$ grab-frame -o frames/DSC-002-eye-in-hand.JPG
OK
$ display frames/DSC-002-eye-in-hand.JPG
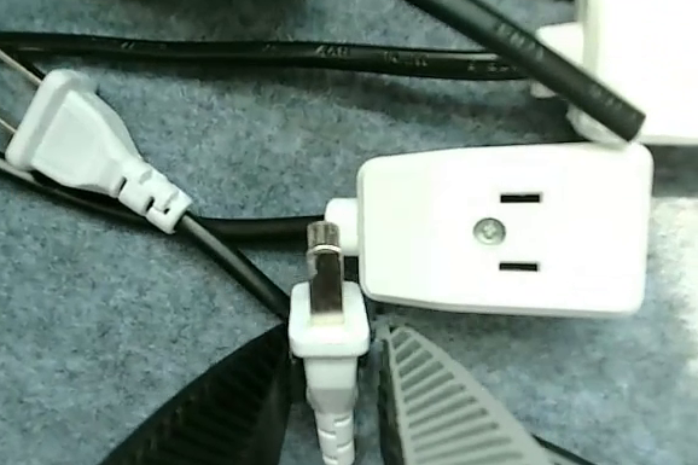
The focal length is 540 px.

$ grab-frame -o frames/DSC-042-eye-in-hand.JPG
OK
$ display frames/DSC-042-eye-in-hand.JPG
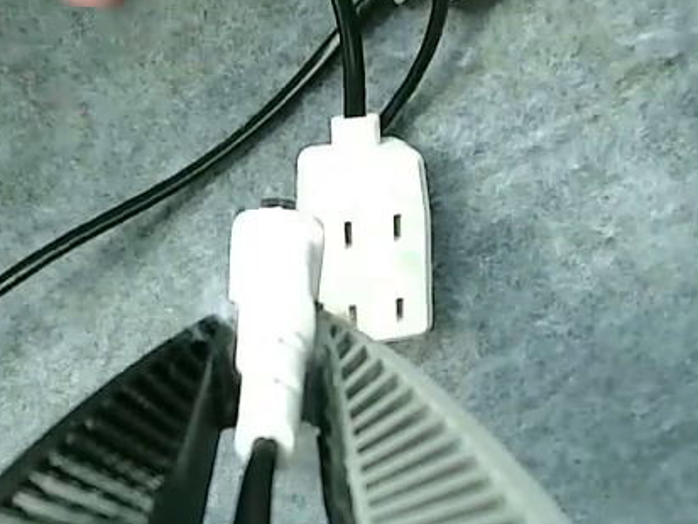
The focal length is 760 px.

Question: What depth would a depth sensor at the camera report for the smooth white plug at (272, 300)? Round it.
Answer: Estimated at 13 cm.

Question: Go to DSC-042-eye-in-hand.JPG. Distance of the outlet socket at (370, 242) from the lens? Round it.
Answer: It's roughly 19 cm from the lens.

